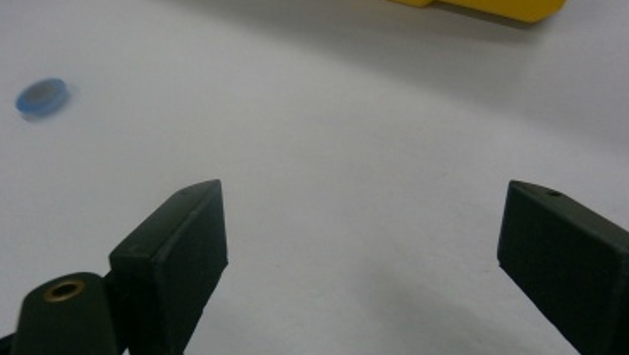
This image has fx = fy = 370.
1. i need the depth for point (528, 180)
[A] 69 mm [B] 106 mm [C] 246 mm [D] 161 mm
D
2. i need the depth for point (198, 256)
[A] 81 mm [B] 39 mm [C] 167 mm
A
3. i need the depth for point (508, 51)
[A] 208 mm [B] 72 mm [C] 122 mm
A
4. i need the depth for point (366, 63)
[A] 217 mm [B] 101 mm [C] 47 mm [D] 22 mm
A
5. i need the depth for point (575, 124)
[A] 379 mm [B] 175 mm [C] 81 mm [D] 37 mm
B
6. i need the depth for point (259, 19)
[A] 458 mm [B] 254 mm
B
